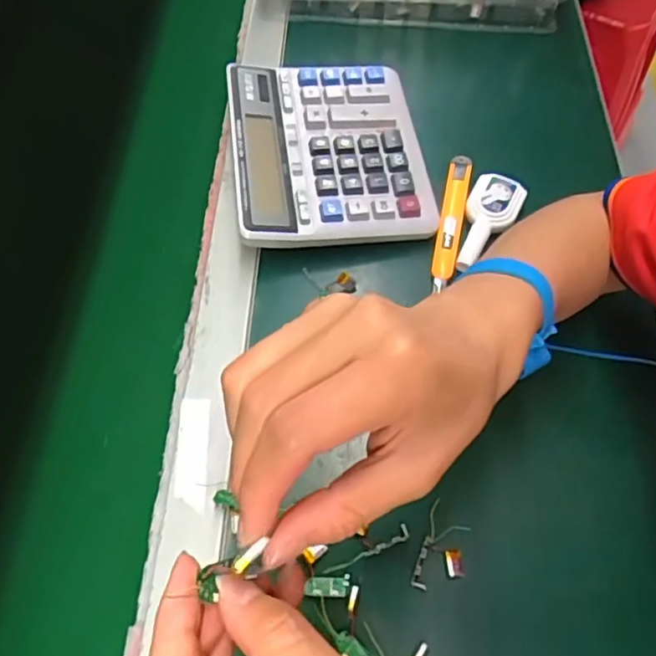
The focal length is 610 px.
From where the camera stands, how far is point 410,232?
18.26 inches

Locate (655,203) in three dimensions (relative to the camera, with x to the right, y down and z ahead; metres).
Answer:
(0.182, -0.070, 0.337)

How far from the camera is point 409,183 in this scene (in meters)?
0.473

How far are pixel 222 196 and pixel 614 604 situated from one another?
0.396m

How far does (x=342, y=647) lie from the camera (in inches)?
14.10

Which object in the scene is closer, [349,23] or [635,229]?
[635,229]

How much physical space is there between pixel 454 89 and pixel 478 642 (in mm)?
481

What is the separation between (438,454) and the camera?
22.0 cm

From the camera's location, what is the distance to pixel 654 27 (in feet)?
3.286

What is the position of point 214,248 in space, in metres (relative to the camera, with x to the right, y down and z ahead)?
(-0.091, -0.065, 0.481)

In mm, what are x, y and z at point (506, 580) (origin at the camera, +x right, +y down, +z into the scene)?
(105, 147, 372)

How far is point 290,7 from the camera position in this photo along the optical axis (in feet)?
1.928

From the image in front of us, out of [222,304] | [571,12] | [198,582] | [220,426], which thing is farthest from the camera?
[571,12]

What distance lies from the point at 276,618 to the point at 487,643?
0.215 meters

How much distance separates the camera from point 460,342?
0.228 metres

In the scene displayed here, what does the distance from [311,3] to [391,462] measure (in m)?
0.524

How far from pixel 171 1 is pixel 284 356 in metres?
0.990

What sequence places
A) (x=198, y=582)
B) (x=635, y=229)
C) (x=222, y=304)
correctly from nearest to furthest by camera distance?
(x=198, y=582)
(x=635, y=229)
(x=222, y=304)

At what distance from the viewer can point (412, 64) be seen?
0.606 meters

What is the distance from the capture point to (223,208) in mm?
500

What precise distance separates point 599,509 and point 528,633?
0.086 metres

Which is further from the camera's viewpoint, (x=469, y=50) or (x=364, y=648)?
(x=469, y=50)
